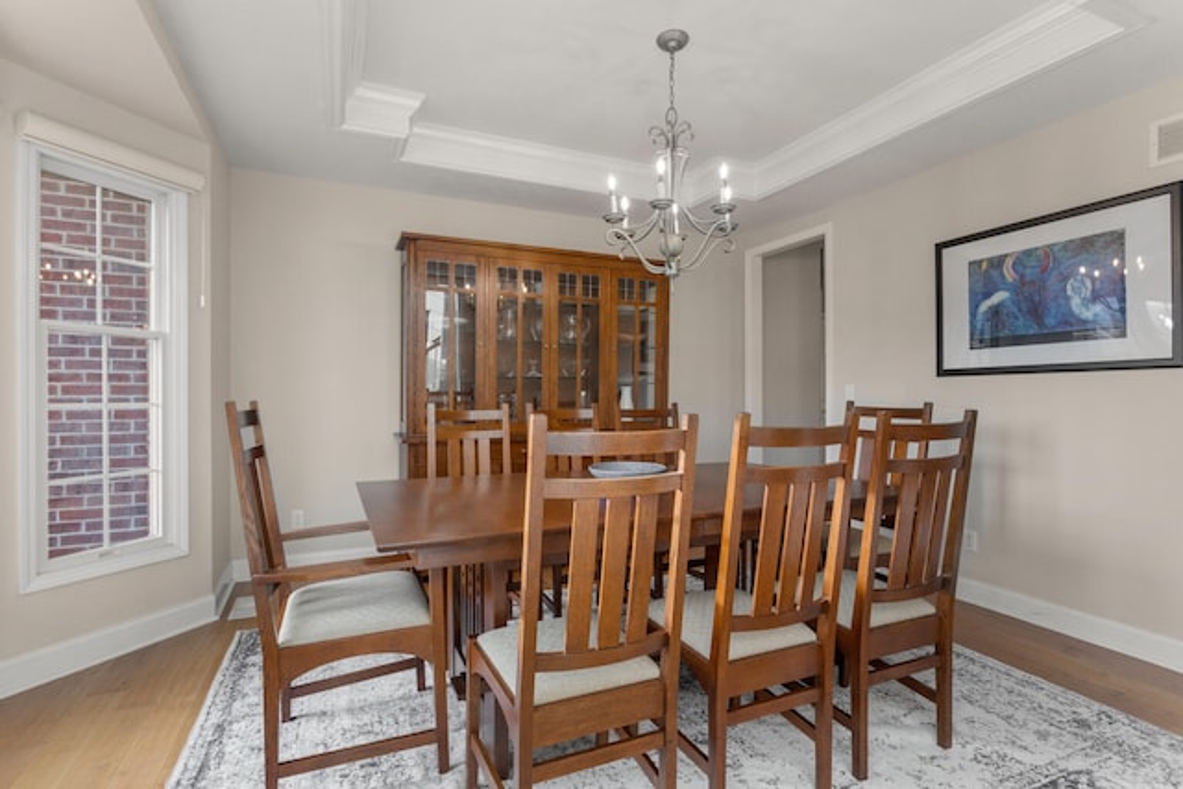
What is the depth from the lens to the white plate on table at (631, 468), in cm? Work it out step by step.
Opposite edges: (587, 470), (666, 466)
Actual size across the line of sight: about 30.0 cm
Size in the image = sqrt((666 - 587)^2 + (470 - 466)^2) = 79 px
Focal length: about 600 px
Distance from the camera = focal length * actual size / size in the image = 600 * 30.0 / 79 = 227.8 cm
